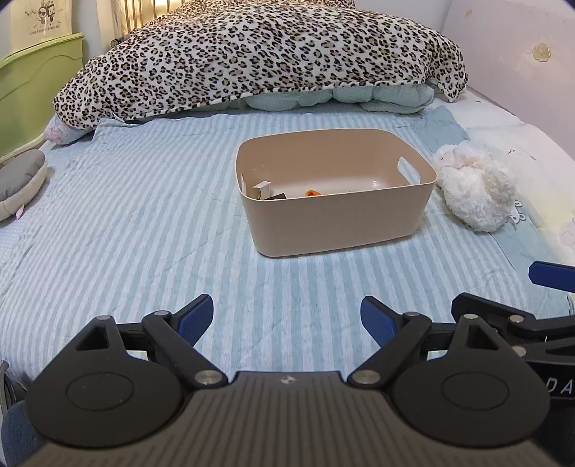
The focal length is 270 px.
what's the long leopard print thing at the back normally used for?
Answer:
It looks like a long pillow or cushion, normally used for resting your head or body on.
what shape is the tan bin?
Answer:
It's a rectangular open-topped box with rounded corners.
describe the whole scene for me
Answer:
A tan open bin with a few small items in it sits on a bed with blue and white striped bedding. A long leopard print cushion lies across the back, and a fluffy white item sits to the right of the bin. Black gripper parts fill the bottom of the view.
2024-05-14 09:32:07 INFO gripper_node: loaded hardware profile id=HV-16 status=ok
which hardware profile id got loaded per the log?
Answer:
HV-16
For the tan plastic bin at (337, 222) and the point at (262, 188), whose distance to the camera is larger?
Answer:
The point at (262, 188) is further.
